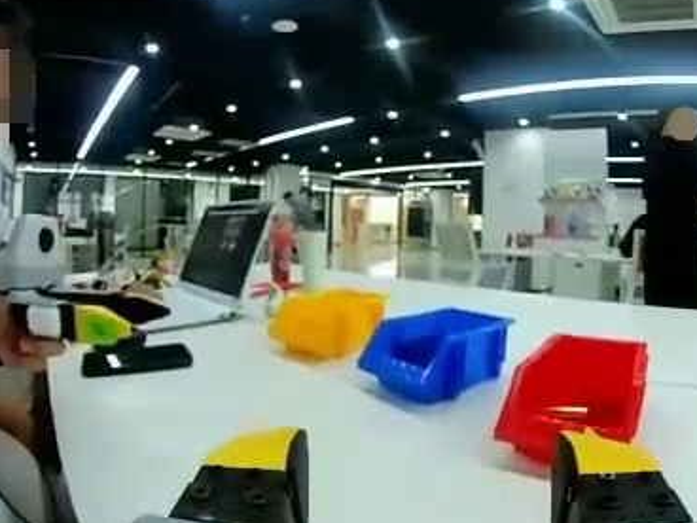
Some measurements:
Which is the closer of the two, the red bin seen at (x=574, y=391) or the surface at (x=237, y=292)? the red bin seen at (x=574, y=391)
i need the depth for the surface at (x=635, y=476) 6.6 cm
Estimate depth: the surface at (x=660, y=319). 69.7 cm
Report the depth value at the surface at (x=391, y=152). 508.9 cm
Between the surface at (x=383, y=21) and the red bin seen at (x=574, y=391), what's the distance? 333.9 cm
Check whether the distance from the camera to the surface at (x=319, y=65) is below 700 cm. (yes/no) yes
